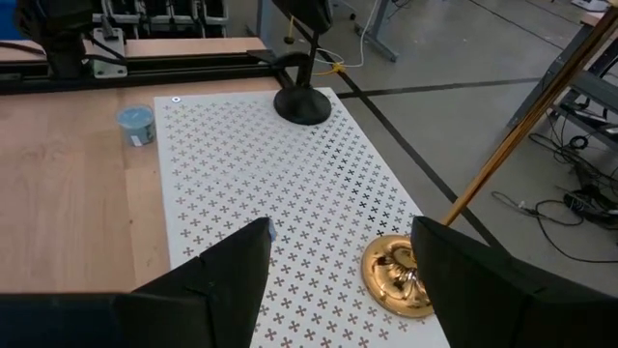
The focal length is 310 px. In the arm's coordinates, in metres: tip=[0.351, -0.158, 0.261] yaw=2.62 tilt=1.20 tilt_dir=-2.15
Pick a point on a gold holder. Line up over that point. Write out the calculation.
Gold holder: at (396, 286)
Spot straight below the gripper: below the picture
Offset right in the picture ≈ 0.068 m
Offset up in the picture ≈ 0.044 m
Picture right, in the arm's axes = (cos(yaw), sin(yaw)) = (cos(2.62), sin(2.62)) = (-0.867, 0.498)
Picture up, in the arm's axes = (-sin(yaw), cos(yaw)) = (-0.498, -0.867)
Move = offset right × picture right + offset up × picture up = 0.068 × (-0.867, 0.498) + 0.044 × (-0.498, -0.867) = (-0.081, -0.004) m
Target = tip + move = (0.351, -0.158) + (-0.081, -0.004) = (0.270, -0.162) m
Length of the move = √((-0.081)² + (-0.004)²) = 0.081 m
Lined up to begin with (within 0.02 m)? 0.081 ≥ 0.02, so no
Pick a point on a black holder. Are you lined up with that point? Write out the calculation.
Black holder: at (303, 106)
Spot straight below the gripper: below the picture
Offset right in the picture ≈ -0.005 m
Offset up in the picture ≈ 0.245 m
Picture right, in the arm's axes = (cos(yaw), sin(yaw)) = (cos(2.62), sin(2.62)) = (-0.867, 0.498)
Picture up, in the arm's axes = (-sin(yaw), cos(yaw)) = (-0.498, -0.867)
Move = offset right × picture right + offset up × picture up = -0.005 × (-0.867, 0.498) + 0.245 × (-0.498, -0.867) = (-0.118, -0.215) m
Target = tip + move = (0.351, -0.158) + (-0.118, -0.215) = (0.233, -0.373) m
Length of the move = √((-0.118)² + (-0.215)²) = 0.245 m
Lined up (within 0.02 m)? 0.245 ≥ 0.02, so no
